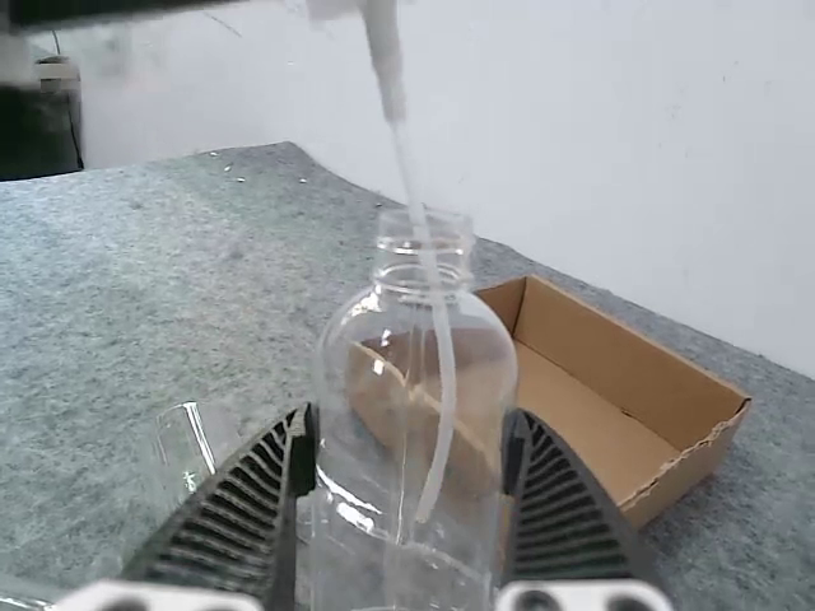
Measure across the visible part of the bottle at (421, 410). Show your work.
Actual span ~ 4.3 cm
Endpoints: (319, 409), (505, 412)
Span in pixels = sqrt((505 - 319)**2 + (412 - 409)**2) = 186 px
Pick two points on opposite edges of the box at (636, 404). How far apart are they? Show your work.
Actual span ~ 17.6 cm
Endpoints: (515, 279), (705, 475)
Span in pixels = sqrt((705 - 515)**2 + (475 - 279)**2) = 273 px
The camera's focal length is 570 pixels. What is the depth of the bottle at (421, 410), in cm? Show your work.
Distance = focal length * actual span / span in pixels = 570 * 4.3 / 186 = 13.2 cm
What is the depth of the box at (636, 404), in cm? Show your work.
Distance = focal length * actual span / span in pixels = 570 * 17.6 / 273 = 36.7 cm
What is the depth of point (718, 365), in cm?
42.3
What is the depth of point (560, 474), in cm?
10.5
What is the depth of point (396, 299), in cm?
12.9
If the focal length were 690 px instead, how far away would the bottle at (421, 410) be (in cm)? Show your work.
Distance = focal length * actual span / span in pixels = 690 * 4.3 / 186 = 16.0 cm
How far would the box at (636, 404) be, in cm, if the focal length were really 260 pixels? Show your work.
Distance = focal length * actual span / span in pixels = 260 * 17.6 / 273 = 16.8 cm
